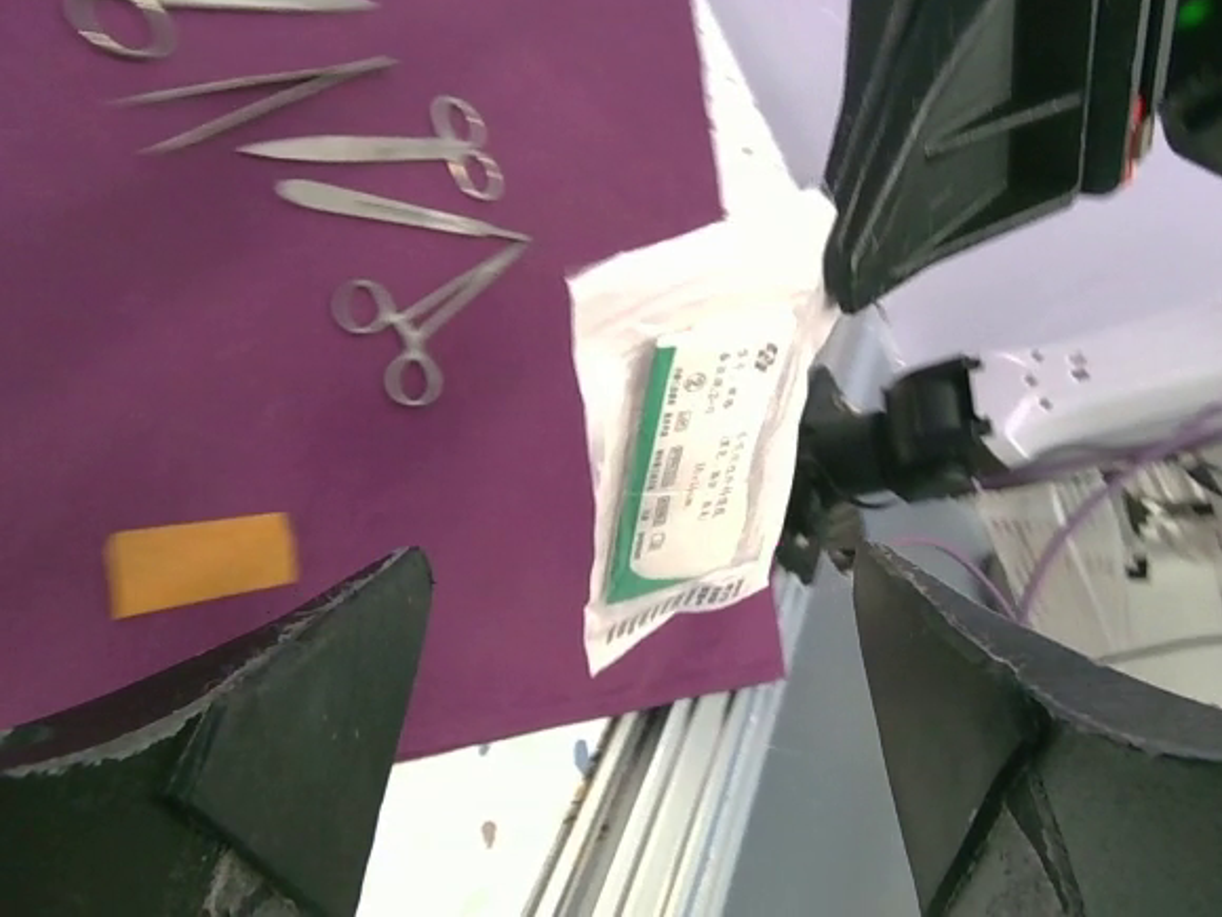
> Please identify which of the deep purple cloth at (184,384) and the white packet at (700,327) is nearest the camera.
white packet
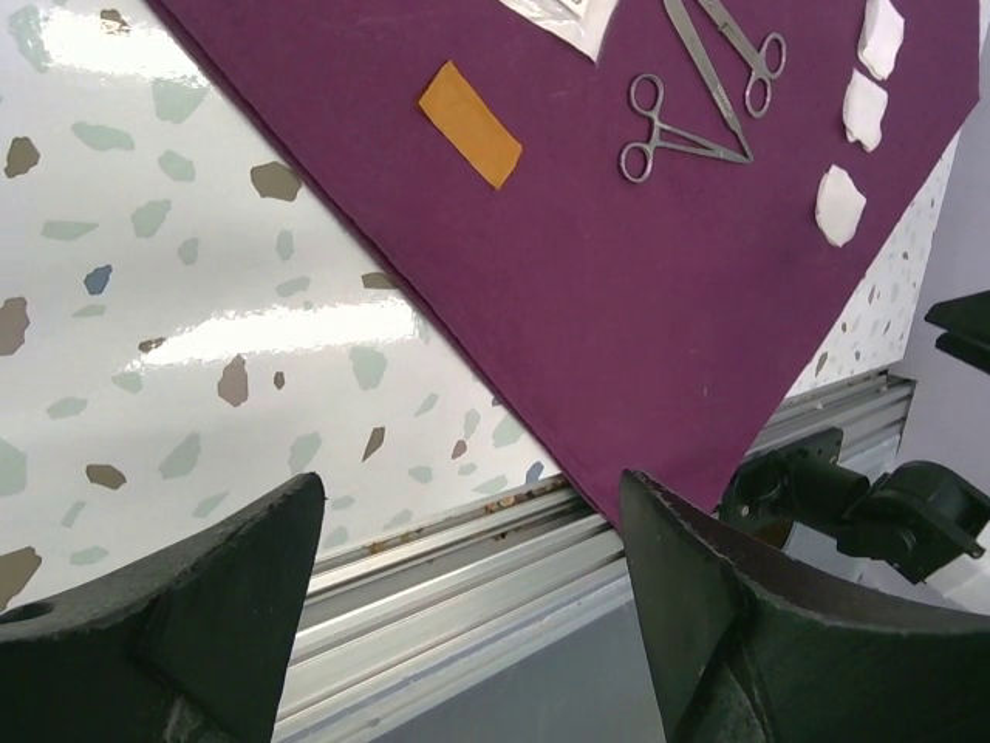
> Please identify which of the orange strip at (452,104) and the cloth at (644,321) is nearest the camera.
orange strip
